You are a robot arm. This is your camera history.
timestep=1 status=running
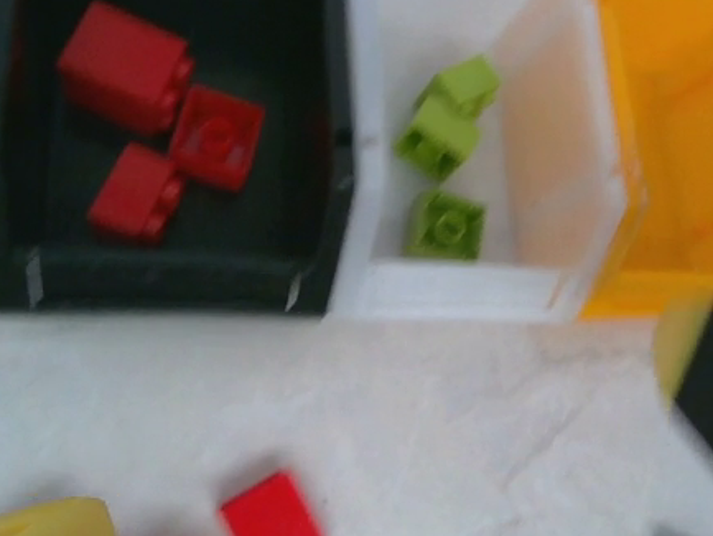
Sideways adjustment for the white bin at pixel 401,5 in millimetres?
Left: 11 mm.

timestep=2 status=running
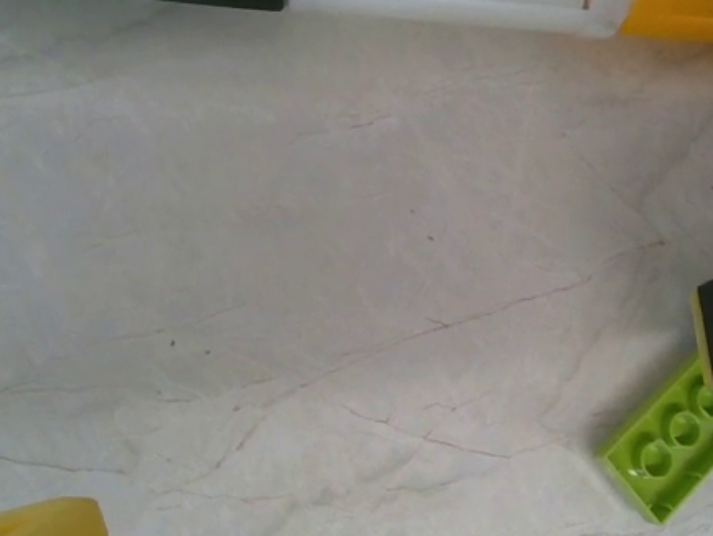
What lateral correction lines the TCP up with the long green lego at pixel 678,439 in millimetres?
Right: 91 mm.

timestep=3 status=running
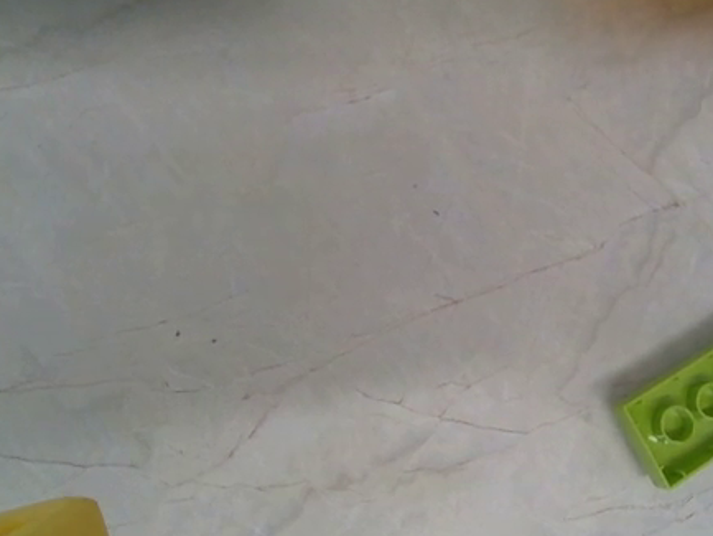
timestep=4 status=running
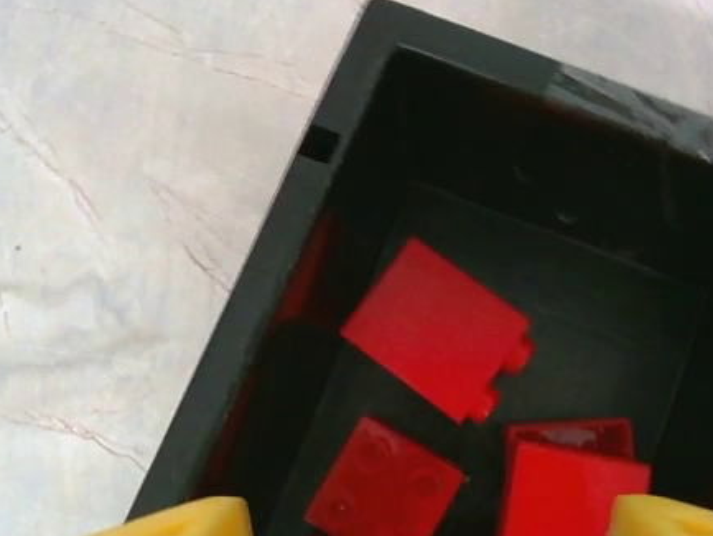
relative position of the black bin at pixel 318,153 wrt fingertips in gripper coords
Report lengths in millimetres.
Left: 21 mm; up: 40 mm; forward: 58 mm.

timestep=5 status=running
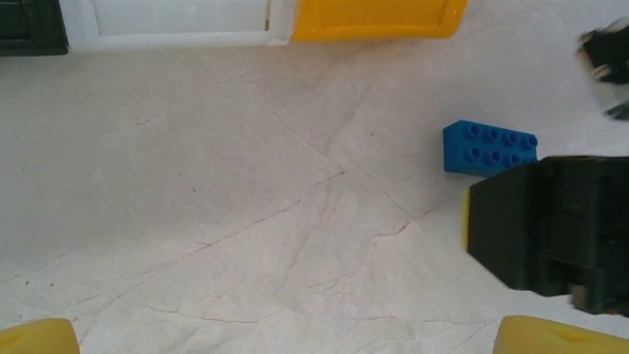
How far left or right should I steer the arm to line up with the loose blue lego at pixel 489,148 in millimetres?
Right: 142 mm.

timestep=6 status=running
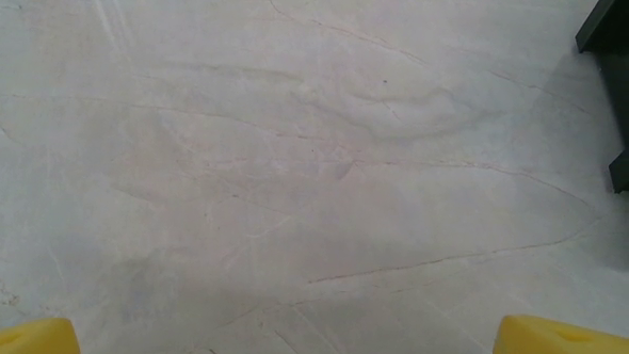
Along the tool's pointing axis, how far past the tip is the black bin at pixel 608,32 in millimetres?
Around 151 mm.

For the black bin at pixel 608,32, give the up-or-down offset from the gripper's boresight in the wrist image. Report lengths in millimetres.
Up: 49 mm.

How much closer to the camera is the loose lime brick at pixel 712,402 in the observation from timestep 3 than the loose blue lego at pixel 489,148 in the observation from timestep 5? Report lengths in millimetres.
58 mm.

